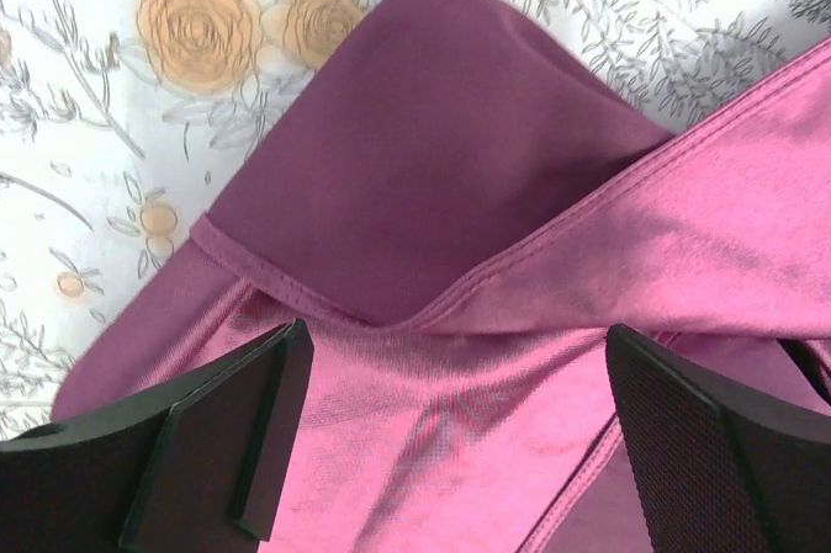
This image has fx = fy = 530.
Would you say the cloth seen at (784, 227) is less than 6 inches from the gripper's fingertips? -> yep
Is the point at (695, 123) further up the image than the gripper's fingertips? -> yep
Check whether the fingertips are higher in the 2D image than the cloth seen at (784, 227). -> nope
